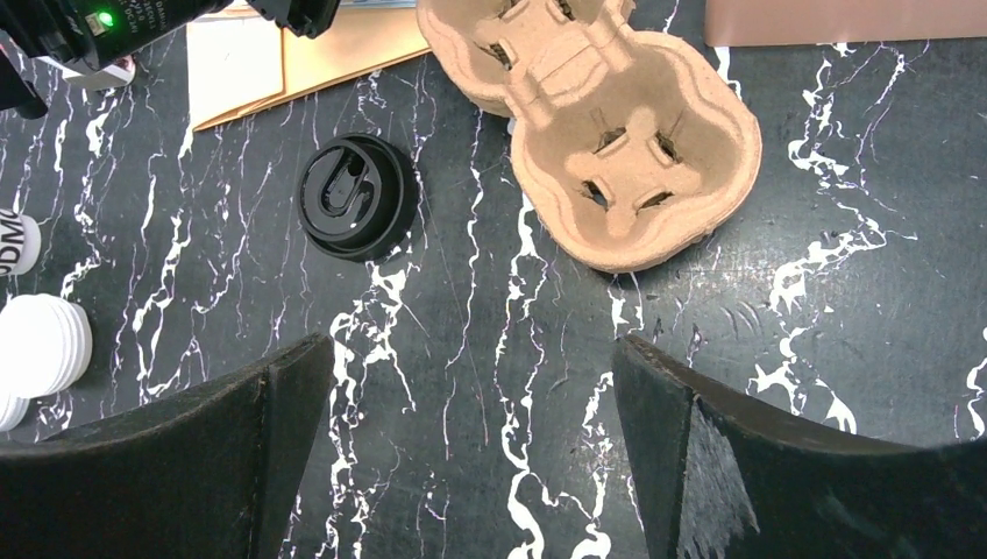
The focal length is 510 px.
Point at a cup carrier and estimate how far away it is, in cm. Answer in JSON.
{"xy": [606, 117], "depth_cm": 27.1}
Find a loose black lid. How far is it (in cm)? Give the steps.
Pixel: (355, 198)
Edges: (339, 256), (373, 136)
Apparent span = sqrt((373 - 339)^2 + (256 - 136)^2) = 125 px
True span: about 8.7 cm
Depth = focal length * true span / apparent span = 510 * 8.7 / 125 = 35.5 cm
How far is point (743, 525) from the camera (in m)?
0.074
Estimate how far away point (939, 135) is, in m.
0.253
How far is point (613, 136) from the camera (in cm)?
28.8
